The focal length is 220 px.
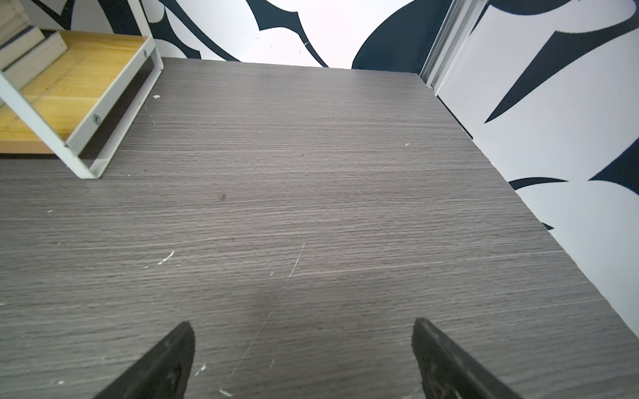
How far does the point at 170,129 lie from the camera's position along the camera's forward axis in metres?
0.243

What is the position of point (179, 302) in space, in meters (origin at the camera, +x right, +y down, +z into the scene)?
(-0.080, 0.060, 0.143)

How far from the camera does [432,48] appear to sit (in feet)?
1.349

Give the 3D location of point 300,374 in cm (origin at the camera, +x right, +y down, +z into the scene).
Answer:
(-0.3, 9.3, 12.8)

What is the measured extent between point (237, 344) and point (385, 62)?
47.9 centimetres

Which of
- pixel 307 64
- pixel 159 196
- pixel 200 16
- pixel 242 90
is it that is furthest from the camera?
pixel 307 64

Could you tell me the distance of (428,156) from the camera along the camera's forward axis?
0.871 feet

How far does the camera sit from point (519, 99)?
0.297 meters

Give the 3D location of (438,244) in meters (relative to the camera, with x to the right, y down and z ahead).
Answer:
(0.114, 0.035, 0.191)

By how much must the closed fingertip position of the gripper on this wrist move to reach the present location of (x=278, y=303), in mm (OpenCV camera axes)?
(-17, 13, 55)

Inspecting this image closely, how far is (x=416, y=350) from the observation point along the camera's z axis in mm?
91

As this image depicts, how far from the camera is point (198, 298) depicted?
14.5 centimetres

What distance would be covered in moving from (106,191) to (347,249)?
206mm

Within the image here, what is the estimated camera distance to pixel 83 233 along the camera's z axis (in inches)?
6.44

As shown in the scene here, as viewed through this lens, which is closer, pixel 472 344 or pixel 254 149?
pixel 472 344

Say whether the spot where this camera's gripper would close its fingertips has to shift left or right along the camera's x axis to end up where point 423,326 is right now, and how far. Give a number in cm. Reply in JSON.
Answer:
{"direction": "right", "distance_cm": 4.5}

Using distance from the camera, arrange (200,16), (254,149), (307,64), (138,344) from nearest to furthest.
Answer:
(138,344)
(254,149)
(200,16)
(307,64)

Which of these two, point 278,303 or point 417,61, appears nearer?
point 278,303

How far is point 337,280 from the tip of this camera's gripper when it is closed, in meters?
0.073

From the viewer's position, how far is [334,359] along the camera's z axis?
13.4cm

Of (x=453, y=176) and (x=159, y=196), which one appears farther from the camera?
(x=453, y=176)

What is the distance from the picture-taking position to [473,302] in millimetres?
164

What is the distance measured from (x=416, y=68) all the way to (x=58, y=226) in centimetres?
55.0

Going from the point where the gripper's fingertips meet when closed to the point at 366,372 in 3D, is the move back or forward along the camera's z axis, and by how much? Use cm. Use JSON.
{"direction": "forward", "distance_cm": 3.8}

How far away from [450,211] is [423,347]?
16.9cm

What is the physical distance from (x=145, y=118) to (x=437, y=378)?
1.046 ft

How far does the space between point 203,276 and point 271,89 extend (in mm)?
260
